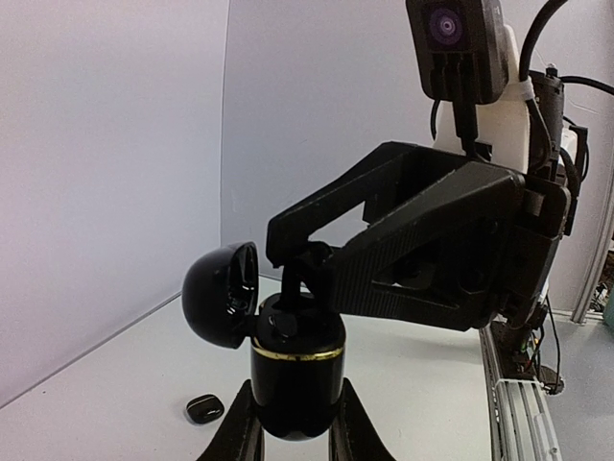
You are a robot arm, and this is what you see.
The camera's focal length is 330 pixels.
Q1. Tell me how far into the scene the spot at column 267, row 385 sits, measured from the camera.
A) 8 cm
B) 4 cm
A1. A)

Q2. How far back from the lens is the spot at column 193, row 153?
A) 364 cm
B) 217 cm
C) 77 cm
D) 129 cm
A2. C)

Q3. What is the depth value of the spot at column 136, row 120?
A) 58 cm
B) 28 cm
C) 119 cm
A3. A)

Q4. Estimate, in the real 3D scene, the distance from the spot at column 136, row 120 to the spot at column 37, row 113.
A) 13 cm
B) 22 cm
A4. B)

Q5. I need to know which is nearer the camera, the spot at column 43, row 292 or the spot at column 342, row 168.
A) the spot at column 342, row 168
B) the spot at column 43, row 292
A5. B)

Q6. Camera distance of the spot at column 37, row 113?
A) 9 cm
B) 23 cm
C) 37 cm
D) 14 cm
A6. C)

